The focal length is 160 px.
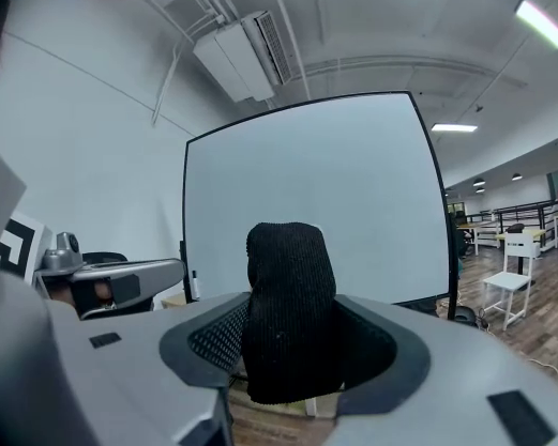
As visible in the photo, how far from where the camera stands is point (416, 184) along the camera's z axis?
0.480m

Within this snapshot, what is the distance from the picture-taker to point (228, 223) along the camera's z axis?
0.725 m

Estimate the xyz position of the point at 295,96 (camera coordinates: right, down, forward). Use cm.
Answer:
(25.0, -233.9, 251.7)

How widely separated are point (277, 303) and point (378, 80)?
3537 mm

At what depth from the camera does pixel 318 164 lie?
0.609 m

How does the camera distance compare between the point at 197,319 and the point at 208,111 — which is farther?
the point at 208,111

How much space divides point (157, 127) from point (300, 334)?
159.5cm

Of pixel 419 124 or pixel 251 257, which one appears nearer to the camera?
pixel 251 257

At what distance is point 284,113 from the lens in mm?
671

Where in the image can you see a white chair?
(511,277)

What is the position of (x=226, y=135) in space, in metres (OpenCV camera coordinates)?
(-0.279, -0.452, 0.767)

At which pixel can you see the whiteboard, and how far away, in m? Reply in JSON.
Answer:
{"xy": [314, 185], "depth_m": 0.610}

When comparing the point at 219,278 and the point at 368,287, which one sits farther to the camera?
the point at 219,278

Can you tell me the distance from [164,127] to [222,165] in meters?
0.907

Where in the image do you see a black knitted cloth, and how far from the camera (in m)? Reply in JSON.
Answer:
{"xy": [287, 270], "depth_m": 0.105}

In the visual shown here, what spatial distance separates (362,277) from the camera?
0.535m

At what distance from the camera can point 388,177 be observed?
1.700ft

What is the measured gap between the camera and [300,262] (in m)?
0.106

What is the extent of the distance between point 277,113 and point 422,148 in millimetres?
659

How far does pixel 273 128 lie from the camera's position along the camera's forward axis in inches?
26.86
